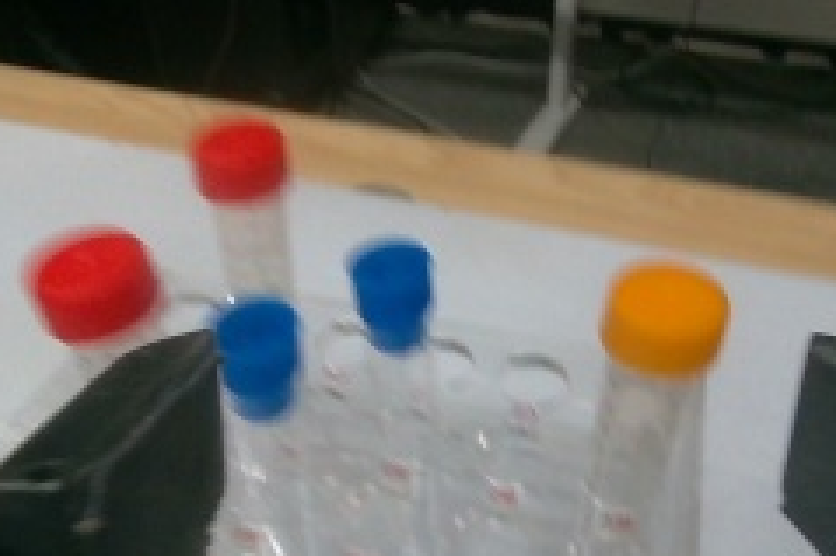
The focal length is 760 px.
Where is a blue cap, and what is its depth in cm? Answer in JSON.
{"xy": [386, 264], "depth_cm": 14.7}
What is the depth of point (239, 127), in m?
0.168
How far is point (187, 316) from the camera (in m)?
0.215
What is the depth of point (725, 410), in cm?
27.1
